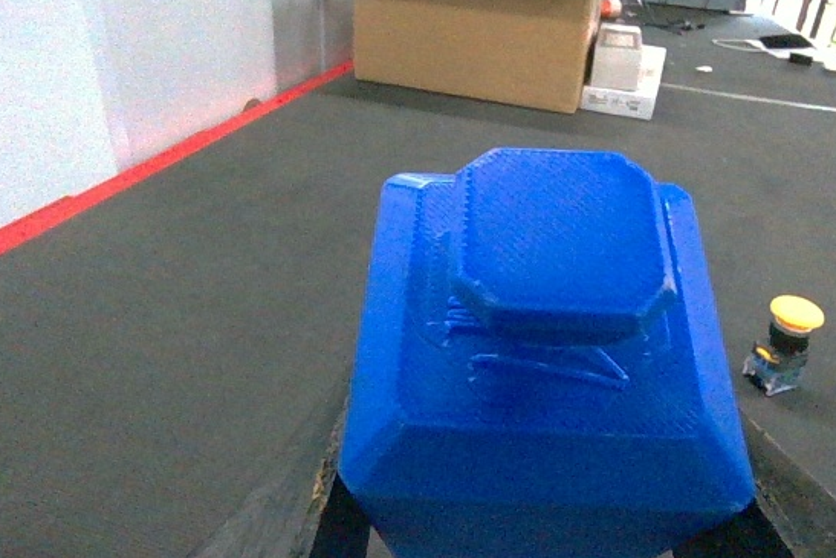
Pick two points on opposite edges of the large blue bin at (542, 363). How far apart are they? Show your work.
Real size ≈ 4.2 cm
Edges: (356, 355), (727, 371)
Size in pixels = √((727 − 356)² + (371 − 355)²) = 371 px
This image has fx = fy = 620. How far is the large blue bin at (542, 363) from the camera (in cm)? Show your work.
Distance = focal length × real size ÷ size in pixels = 620 × 4.2 ÷ 371 = 7.0 cm
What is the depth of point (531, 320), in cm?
6.1
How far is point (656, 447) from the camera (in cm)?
6.6
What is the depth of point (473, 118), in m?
1.130
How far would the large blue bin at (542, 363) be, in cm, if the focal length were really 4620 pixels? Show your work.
Distance = focal length × real size ÷ size in pixels = 4620 × 4.2 ÷ 371 = 52.3 cm
